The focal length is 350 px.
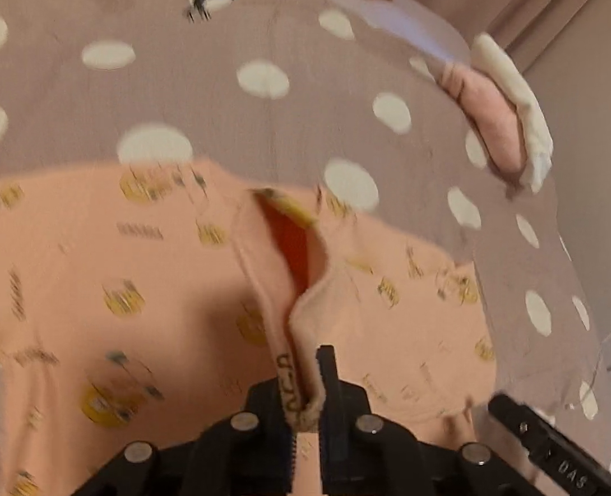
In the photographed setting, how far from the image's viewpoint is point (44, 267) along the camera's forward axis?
6.99 inches

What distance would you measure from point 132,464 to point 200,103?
1.153ft

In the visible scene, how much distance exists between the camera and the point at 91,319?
0.587 ft

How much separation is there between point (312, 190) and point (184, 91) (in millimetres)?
183

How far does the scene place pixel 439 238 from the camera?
0.384 meters

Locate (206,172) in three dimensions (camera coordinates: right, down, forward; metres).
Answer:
(-0.083, -0.065, 0.279)

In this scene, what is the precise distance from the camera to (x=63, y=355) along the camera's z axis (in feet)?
0.522

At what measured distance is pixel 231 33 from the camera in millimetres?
400

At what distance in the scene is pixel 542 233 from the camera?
1.871 feet

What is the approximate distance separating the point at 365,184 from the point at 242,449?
33.9cm

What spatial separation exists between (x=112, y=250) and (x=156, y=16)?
14.38 inches

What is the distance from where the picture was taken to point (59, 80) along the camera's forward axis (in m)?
0.267

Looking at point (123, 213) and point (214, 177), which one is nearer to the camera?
point (123, 213)

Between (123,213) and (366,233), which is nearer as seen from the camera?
(123,213)

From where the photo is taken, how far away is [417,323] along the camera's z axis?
0.966 feet

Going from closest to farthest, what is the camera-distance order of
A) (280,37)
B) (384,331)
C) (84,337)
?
(84,337), (384,331), (280,37)

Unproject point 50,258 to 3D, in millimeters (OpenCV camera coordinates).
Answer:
(-169, 4, 182)

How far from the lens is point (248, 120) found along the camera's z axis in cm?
35.3

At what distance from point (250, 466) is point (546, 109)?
5.301 feet

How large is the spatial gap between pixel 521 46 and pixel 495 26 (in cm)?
15.6

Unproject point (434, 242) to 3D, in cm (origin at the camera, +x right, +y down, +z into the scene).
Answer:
(14.7, -0.8, 37.7)

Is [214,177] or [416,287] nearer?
[214,177]

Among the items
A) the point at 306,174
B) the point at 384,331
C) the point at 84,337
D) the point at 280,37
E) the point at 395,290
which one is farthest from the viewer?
the point at 280,37
